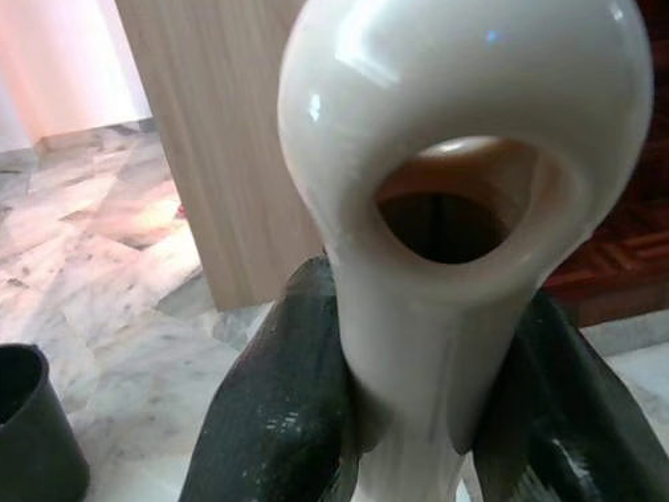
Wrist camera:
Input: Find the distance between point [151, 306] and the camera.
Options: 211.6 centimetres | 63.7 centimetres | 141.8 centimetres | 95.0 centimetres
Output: 141.8 centimetres
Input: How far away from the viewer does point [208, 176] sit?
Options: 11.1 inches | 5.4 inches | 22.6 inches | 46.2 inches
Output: 46.2 inches
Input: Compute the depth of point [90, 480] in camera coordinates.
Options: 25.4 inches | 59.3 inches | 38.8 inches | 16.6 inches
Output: 38.8 inches
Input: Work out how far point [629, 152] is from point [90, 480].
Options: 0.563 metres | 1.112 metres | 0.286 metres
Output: 1.112 metres
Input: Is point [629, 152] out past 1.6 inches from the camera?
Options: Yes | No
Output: Yes
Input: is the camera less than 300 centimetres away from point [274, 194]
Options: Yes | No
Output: Yes
